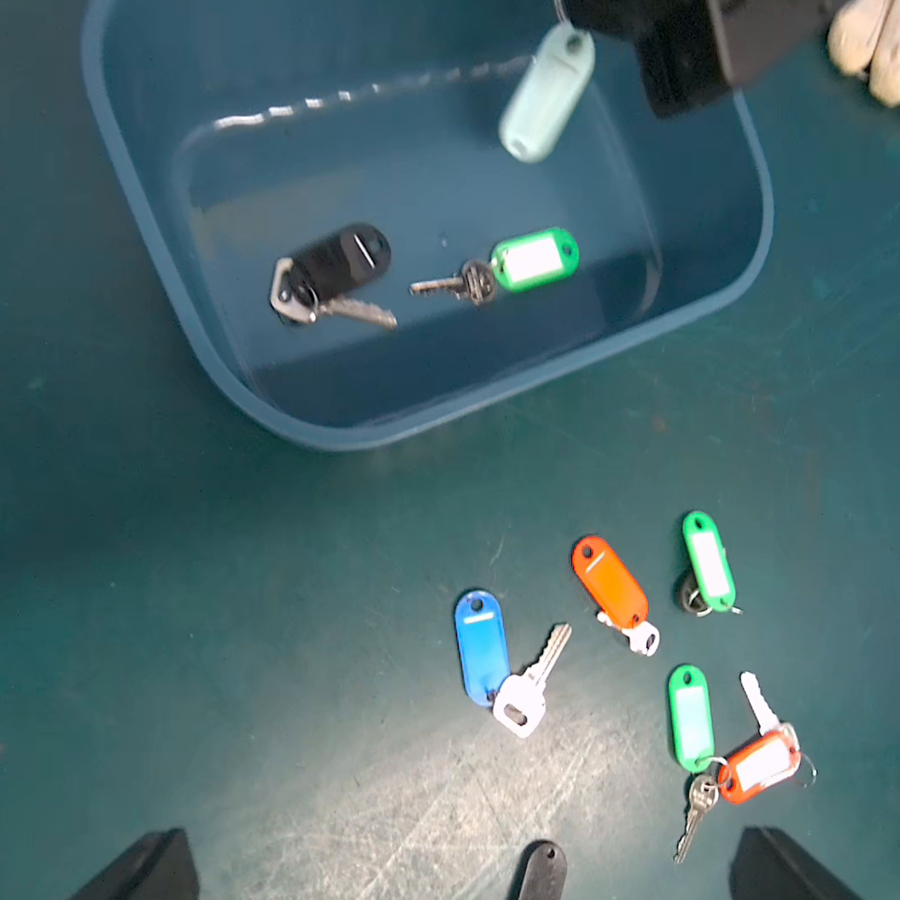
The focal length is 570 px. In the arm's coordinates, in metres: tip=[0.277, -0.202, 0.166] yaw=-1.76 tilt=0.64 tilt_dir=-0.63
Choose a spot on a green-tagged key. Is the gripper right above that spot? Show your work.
Green-tagged key: pixel (686, 687)
Spot straight below the gripper: (355, 664)
Error right in the image ≈ 0.163 m
Error up in the image ≈ -0.019 m
Image right, in the arm's axes = (cos(yaw), sin(yaw)) = (cos(-1.76), sin(-1.76)) = (-0.188, -0.982)
Image up, in the arm's axes = (-sin(yaw), cos(yaw)) = (0.982, -0.188)
Move = error right * image right + error up * image up = 0.163 * (-0.188, -0.982) + (-0.019) * (0.982, -0.188) = (-0.049, -0.156) m
Goal = tip + move = (0.277, -0.202) + (-0.049, -0.156) = (0.228, -0.358) m
Distance to move = sqrt((-0.049)^2 + (-0.156)^2) = 0.164 m
Lined up (within 0.02 m)? 0.164 >= 0.02, so no
